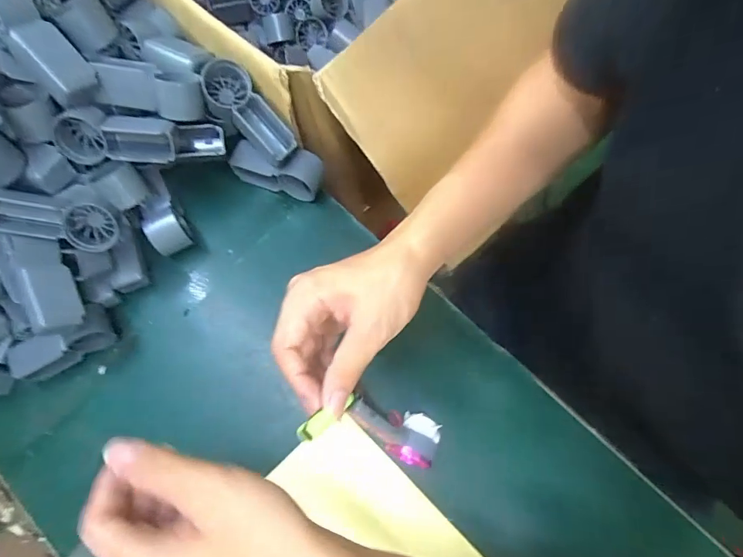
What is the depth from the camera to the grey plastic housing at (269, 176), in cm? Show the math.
Edge pixels: (232, 151), (323, 181)
Actual size across the line of sight ≈ 9.2 cm
Size in pixels = √((323 − 232)² + (181 − 151)²) = 96 px
Focal length ≈ 440 px
Depth = focal length × actual size ÷ size in pixels = 440 × 9.2 ÷ 96 = 42.2 cm
